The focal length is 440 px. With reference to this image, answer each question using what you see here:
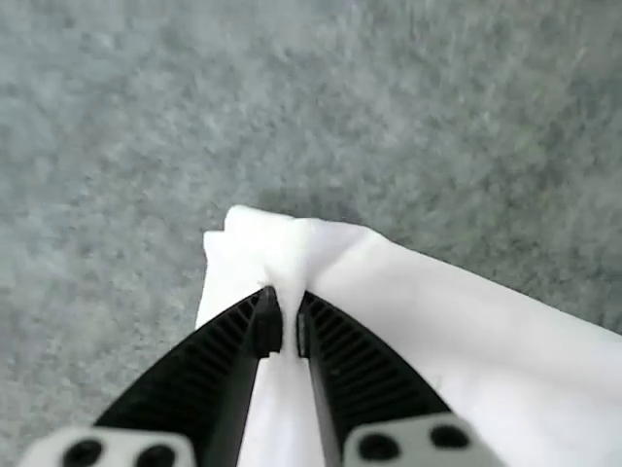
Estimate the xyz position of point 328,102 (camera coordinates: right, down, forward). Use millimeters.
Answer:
(8, -34, 117)

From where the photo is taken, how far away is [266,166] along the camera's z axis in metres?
0.12

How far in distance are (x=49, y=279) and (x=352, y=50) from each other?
0.11 meters

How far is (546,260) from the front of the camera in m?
0.12

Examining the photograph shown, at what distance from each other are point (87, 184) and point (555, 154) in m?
0.13

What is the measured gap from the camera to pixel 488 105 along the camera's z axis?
0.380 feet

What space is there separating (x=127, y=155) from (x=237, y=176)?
3.0 cm

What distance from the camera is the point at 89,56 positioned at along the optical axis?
117mm

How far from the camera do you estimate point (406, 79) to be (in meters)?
0.12

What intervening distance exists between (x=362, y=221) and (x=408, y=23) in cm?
5.2

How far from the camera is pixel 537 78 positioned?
11.4 cm

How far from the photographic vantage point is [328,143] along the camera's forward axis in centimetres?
12.0

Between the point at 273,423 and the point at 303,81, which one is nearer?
the point at 303,81

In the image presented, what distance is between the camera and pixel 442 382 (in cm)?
13.4

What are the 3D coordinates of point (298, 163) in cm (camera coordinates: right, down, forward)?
(0.0, -1.8, 12.1)

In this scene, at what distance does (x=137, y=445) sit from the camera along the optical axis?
71mm

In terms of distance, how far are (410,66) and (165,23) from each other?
64 millimetres

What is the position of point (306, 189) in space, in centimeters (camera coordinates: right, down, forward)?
(0.2, -1.1, 12.3)

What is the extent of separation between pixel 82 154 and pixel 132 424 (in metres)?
0.08
